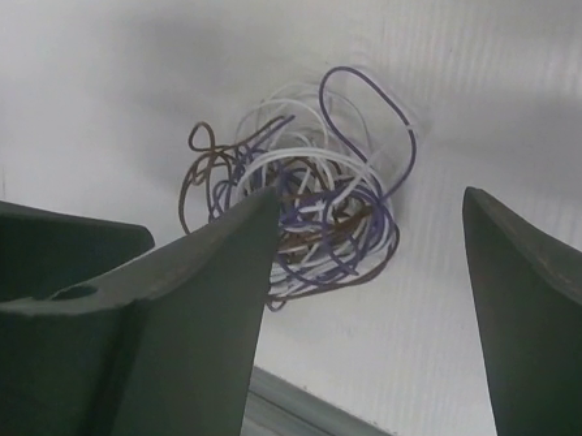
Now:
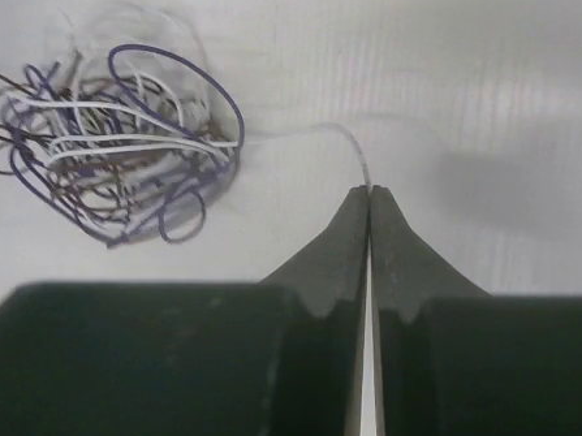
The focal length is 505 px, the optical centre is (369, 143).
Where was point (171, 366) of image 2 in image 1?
on the gripper
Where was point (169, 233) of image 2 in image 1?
hidden
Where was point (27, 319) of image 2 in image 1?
on the gripper
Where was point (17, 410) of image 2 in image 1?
on the gripper
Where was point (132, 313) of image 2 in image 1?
on the gripper
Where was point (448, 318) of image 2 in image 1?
on the gripper
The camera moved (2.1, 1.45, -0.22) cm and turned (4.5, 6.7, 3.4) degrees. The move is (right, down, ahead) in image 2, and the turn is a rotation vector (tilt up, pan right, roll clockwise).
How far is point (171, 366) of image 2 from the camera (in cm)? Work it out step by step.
In image 1: it moves with the camera, so can't triangulate
Depth by eye: about 3.0 cm
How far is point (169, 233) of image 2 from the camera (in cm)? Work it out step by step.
In image 1: hidden, so can't triangulate
Depth by eye: about 26.4 cm
